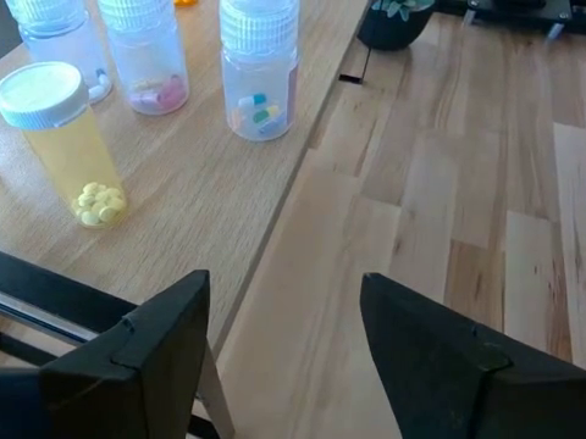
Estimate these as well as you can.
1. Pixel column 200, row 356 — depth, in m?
About 0.091 m.
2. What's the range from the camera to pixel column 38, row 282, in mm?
About 103 mm.
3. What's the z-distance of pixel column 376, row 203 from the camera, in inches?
About 14.4 in.
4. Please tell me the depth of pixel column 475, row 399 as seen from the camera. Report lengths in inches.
About 2.5 in.
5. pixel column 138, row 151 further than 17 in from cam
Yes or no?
No.
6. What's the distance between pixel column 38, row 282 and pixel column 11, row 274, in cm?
About 0.9 cm.
